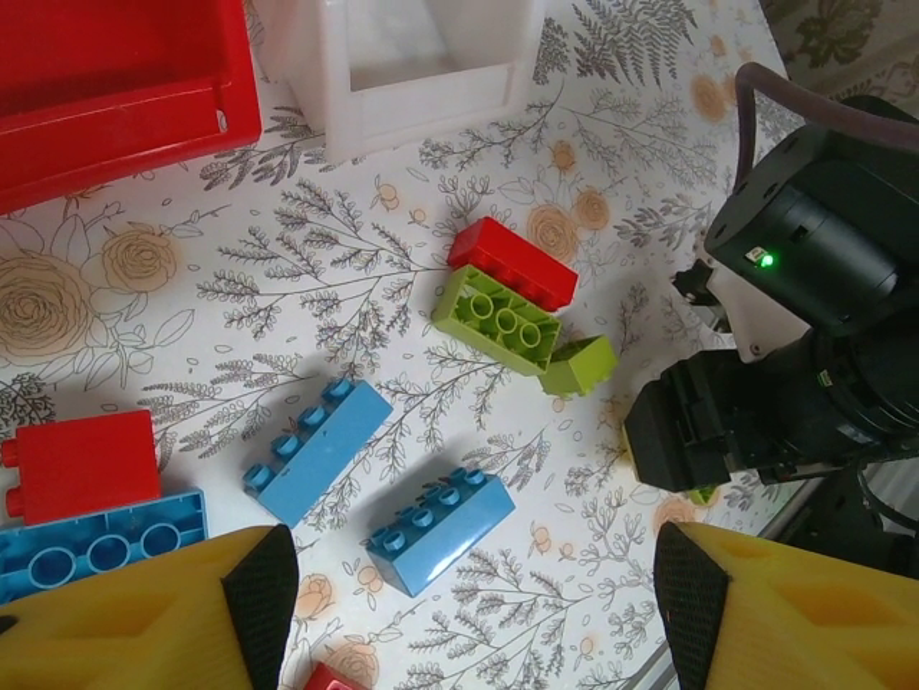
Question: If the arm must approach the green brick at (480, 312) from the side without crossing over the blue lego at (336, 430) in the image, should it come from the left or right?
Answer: right

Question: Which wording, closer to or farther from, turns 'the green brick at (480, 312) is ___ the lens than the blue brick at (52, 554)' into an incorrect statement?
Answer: closer to

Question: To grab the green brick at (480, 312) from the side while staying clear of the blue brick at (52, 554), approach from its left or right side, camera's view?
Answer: right

